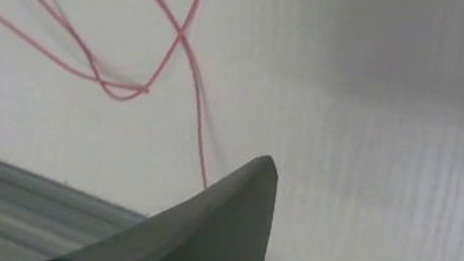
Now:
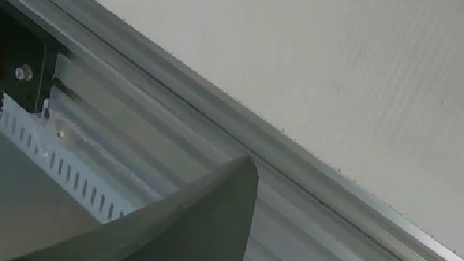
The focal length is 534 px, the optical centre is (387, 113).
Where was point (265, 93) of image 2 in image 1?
[24, 146]
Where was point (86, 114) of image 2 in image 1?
out of view
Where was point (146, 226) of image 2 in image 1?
on the gripper
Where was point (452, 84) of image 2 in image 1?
[215, 78]
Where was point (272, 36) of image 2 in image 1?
out of view
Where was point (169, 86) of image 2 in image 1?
out of view
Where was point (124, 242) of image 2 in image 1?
on the gripper
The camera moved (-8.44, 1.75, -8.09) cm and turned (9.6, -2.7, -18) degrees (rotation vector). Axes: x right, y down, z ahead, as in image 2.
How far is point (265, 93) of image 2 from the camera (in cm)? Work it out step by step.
Same point in image 1: (24, 146)
Lens distortion: too large to triangulate
Depth ≈ 33.2 cm
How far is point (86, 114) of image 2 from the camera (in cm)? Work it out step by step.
Same point in image 1: out of view, so can't triangulate
Depth ≈ 41.6 cm
